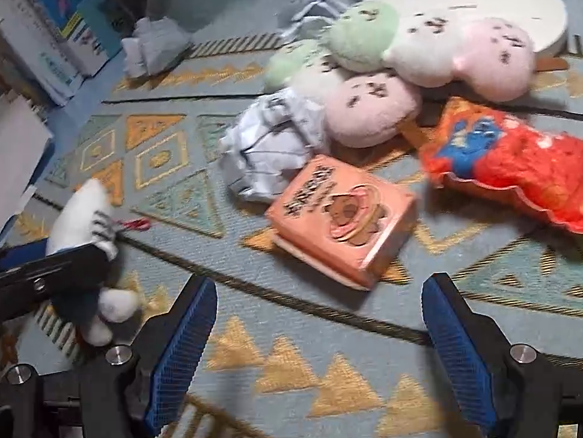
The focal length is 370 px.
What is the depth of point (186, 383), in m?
0.09
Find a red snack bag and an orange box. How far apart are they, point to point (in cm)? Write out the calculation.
Red snack bag: at (511, 160), depth ~ 13.8 cm
Orange box: at (343, 220), depth ~ 15.3 cm
Gap across the image ~ 7.3 cm
Depth gap = 15.3 - 13.8 = 1.5 cm
Total distance = sqrt(gap across the image**2 + depth gap**2) = sqrt(7.3**2 + 1.5**2) = 7.5 cm
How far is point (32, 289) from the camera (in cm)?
11.8
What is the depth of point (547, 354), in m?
0.11
